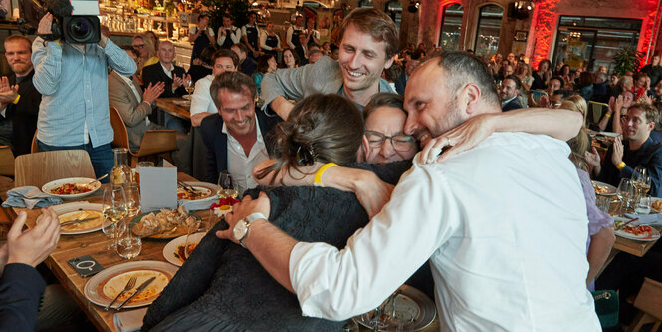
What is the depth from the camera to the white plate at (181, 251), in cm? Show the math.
Edge pixels: (202, 232), (176, 266)
Physical size parallel to the image plane ≈ 17.0 cm
Size in the image = √((202 - 176)² + (266 - 232)²) = 43 px
Focal length ≈ 460 px
Distance = focal length · physical size / size in the image = 460 · 17.0 / 43 = 181.9 cm
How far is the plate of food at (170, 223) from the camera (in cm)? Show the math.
Edge pixels: (132, 230), (200, 218)
Physical size parallel to the image plane ≈ 30.0 cm
Size in the image = √((200 - 132)² + (230 - 218)²) = 69 px
Distance = focal length · physical size / size in the image = 460 · 30.0 / 69 = 200.0 cm
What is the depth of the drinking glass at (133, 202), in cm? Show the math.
Edge pixels: (131, 183), (134, 217)
Physical size parallel to the image plane ≈ 15.6 cm
Size in the image = √((134 - 131)² + (217 - 183)²) = 34 px
Distance = focal length · physical size / size in the image = 460 · 15.6 / 34 = 211.1 cm
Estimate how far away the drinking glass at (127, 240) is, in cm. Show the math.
Edge pixels: (128, 220), (128, 259)
Physical size parallel to the image plane ≈ 14.9 cm
Size in the image = 259 - 220 = 39 px
Distance = focal length · physical size / size in the image = 460 · 14.9 / 39 = 175.7 cm
